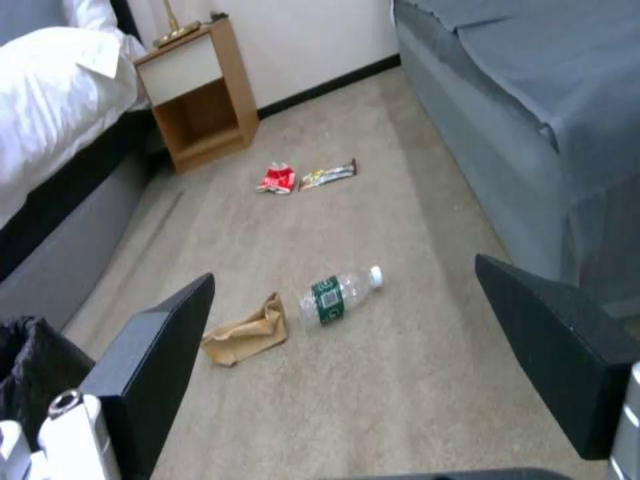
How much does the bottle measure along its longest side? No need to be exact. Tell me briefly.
Roughly 0.18 m at its longest.

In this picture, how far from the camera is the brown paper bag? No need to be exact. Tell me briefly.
Roughly 0.69 m.

